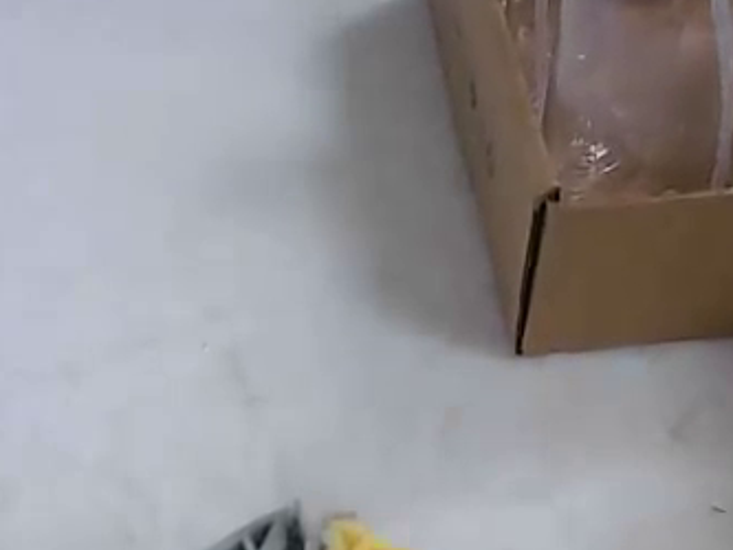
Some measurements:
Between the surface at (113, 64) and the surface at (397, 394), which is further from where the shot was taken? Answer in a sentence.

Comparing the surface at (397, 394) with the surface at (113, 64), the object at greater depth is the surface at (113, 64).

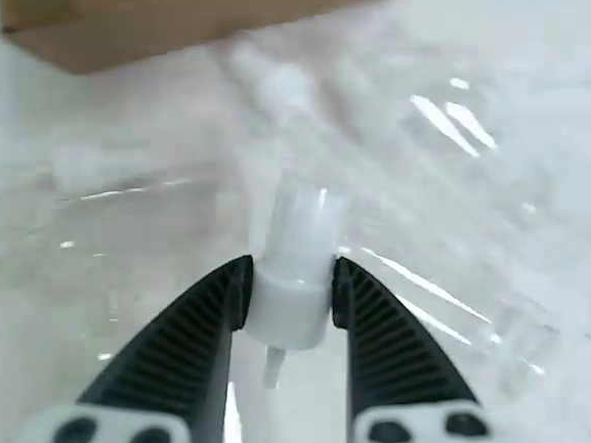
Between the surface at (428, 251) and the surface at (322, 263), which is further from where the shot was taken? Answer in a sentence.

Comparing the surface at (322, 263) with the surface at (428, 251), the object at greater depth is the surface at (428, 251).

